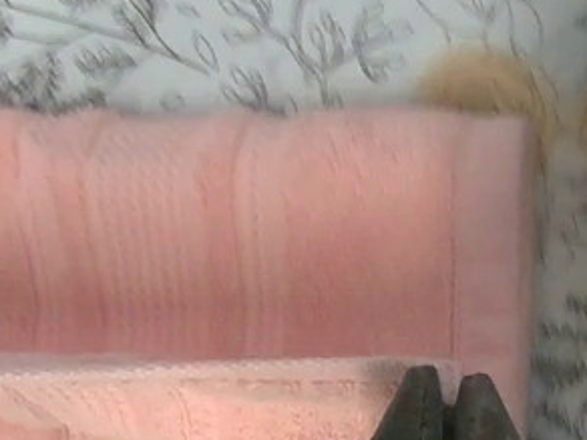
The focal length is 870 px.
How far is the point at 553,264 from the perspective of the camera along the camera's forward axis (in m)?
0.23

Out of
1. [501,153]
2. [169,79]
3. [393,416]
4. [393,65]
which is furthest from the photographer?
[169,79]

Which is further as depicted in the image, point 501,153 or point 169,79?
point 169,79

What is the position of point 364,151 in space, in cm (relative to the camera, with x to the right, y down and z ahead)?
(2.0, -1.8, 23.5)

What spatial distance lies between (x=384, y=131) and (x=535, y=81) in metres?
0.04

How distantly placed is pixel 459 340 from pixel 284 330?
4.9cm

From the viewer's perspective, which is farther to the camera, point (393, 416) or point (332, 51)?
point (332, 51)

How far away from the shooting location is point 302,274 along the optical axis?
24.1cm

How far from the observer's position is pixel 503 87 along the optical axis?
0.23 m

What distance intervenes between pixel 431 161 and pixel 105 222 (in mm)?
94

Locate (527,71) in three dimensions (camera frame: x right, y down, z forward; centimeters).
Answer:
(6.3, -4.0, 23.2)

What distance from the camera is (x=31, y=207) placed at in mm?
266

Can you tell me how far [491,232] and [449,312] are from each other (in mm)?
24

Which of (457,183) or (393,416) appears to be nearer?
(393,416)

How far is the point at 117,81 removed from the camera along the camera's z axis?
10.58 inches

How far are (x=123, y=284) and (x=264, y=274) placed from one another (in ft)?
0.14

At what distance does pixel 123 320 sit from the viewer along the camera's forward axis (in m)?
0.26

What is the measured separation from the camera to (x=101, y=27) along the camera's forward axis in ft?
0.89

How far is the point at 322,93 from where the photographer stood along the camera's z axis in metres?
0.25

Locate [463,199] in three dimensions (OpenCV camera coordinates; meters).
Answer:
(0.045, -0.005, 0.225)

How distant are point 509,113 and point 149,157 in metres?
0.10

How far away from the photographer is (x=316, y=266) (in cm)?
24.0

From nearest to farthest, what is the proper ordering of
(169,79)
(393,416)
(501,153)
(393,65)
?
(393,416) → (501,153) → (393,65) → (169,79)
